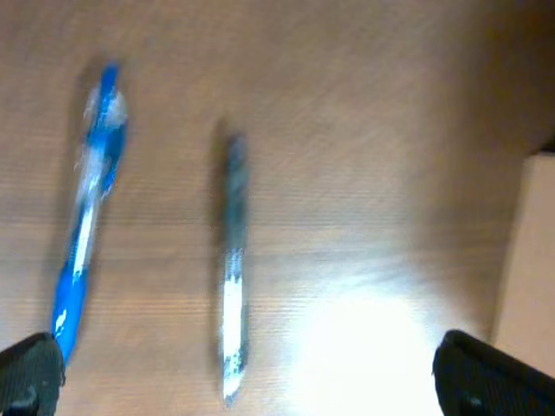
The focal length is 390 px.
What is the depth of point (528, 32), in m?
0.209
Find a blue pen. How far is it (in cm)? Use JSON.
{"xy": [106, 105], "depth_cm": 15.8}
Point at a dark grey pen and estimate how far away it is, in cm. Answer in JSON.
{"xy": [236, 168], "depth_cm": 18.1}
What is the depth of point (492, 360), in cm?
7.5
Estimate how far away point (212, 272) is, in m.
0.193
